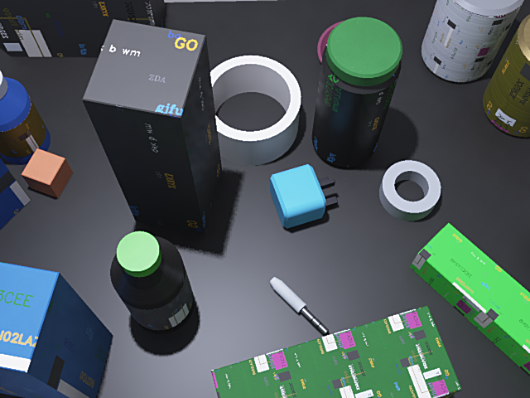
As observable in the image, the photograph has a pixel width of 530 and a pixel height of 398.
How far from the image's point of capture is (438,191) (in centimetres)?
61.7

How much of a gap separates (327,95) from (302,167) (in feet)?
0.261

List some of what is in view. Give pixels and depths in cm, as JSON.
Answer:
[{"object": "box", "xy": [158, 123], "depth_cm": 44.5}]

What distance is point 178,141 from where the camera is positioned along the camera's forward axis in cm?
46.3

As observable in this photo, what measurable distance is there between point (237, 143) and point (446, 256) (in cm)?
21.1

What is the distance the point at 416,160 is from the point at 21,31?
411mm

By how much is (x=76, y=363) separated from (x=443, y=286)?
0.309 m

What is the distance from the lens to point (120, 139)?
47.9 centimetres

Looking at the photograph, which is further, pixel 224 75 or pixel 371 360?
pixel 224 75

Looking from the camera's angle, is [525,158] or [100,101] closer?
[100,101]

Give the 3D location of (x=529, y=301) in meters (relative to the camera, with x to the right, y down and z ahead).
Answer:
(0.220, 0.085, 0.555)

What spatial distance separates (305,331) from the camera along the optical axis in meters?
0.581

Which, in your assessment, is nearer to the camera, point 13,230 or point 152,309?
point 152,309

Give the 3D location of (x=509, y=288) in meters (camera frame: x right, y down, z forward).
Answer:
(0.205, 0.075, 0.559)

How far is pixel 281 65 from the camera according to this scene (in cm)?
64.1

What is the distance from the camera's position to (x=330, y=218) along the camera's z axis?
0.626 metres

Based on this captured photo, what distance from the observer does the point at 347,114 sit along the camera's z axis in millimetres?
559

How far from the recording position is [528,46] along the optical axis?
57.5 centimetres
